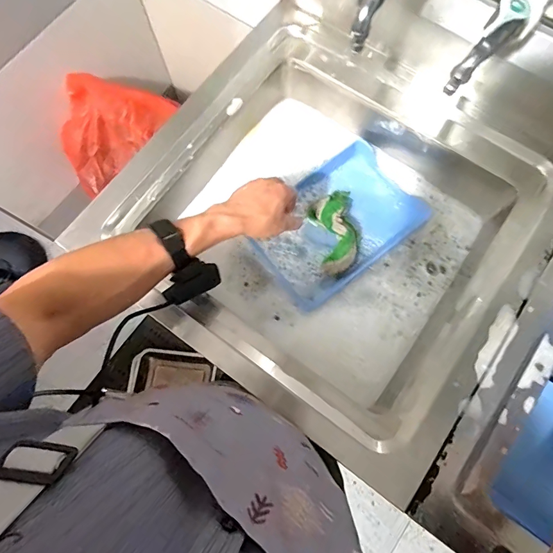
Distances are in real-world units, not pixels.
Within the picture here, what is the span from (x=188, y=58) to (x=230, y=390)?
4.212 ft

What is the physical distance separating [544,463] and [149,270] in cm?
64.1

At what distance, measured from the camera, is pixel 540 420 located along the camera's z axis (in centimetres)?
58.4

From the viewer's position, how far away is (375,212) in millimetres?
691

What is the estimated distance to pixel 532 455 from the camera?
57.7 centimetres

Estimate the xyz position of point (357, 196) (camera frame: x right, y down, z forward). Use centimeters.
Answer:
(15.3, -15.1, 70.0)

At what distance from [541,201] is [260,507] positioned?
1.900 ft

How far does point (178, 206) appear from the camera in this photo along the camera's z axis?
63.2 cm

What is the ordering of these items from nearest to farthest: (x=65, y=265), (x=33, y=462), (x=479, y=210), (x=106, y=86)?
(x=33, y=462) < (x=65, y=265) < (x=479, y=210) < (x=106, y=86)

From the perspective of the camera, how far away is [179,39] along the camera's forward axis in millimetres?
1240

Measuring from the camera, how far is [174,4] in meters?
1.145

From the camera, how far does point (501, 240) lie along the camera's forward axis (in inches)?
21.49

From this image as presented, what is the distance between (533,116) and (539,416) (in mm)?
547

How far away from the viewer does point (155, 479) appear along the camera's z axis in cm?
23.9

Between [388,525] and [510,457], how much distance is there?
2.913ft

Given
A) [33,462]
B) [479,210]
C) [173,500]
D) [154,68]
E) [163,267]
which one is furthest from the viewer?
[154,68]

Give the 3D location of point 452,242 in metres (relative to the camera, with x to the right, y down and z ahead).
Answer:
(0.317, -0.062, 0.666)

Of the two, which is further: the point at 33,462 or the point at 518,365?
the point at 518,365

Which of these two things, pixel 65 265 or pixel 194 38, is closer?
pixel 65 265

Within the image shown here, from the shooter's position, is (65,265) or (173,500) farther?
(65,265)

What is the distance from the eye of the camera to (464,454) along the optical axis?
1.535ft

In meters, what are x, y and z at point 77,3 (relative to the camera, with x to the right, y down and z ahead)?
(-0.489, -0.672, 0.912)

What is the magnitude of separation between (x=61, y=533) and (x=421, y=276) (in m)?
0.605
